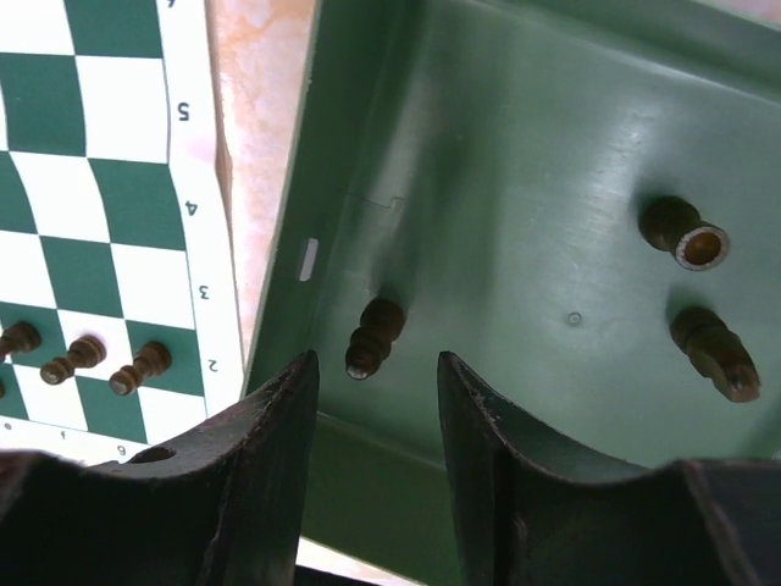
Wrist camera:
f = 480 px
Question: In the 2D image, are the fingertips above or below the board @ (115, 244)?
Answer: below

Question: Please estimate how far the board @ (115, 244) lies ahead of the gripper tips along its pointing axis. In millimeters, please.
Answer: 71mm

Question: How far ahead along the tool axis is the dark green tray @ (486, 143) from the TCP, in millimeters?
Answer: 63mm

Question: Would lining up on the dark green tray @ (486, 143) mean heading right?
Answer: yes

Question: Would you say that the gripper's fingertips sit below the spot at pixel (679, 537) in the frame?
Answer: no

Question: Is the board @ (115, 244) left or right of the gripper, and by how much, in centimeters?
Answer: 11.6cm to the left

